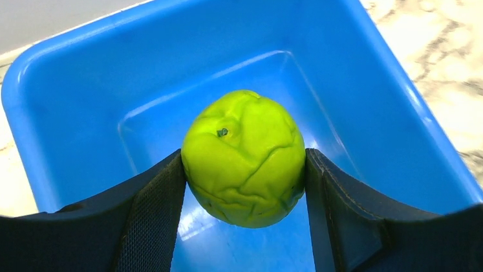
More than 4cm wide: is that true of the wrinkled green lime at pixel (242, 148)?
yes
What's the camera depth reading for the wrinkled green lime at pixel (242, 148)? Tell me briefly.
Somewhere near 11.6cm.
